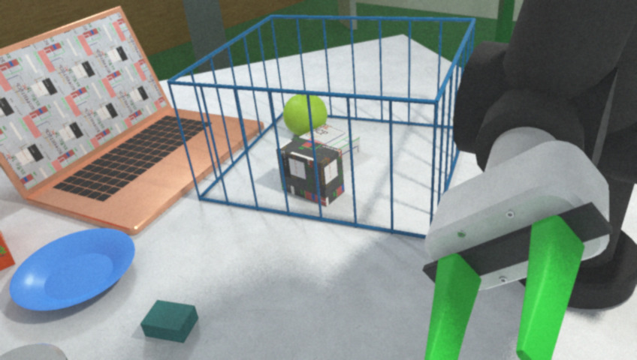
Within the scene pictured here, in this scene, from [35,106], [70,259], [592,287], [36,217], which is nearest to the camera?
[592,287]

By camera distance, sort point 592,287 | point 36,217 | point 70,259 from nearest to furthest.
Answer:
point 592,287 < point 70,259 < point 36,217

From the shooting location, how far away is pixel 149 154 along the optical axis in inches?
33.08

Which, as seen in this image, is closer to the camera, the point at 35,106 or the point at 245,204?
the point at 245,204

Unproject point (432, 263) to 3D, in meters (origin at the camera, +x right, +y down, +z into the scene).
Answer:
(0.074, 0.054, 0.326)

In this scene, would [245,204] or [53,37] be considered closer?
[245,204]

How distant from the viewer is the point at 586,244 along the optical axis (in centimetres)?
27.2

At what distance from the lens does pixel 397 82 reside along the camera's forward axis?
103.4 cm

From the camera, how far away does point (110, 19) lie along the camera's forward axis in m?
0.902

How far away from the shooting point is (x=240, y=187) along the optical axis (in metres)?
0.751

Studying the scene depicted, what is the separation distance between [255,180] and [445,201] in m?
0.465

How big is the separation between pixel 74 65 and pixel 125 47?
111 mm

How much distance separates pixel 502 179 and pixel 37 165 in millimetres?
724

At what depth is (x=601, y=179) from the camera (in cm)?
29.2

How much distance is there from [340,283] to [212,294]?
14.5cm

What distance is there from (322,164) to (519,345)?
17.83 inches

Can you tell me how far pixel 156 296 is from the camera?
57.4 cm

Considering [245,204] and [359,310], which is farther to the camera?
[245,204]

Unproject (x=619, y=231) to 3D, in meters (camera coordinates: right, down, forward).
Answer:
(0.293, 0.050, 0.489)

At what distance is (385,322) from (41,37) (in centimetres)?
69.3

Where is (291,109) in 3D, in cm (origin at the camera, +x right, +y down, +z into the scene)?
(-4.6, -11.8, 83.3)

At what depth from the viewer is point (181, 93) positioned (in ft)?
3.585

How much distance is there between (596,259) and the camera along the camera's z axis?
0.499 metres
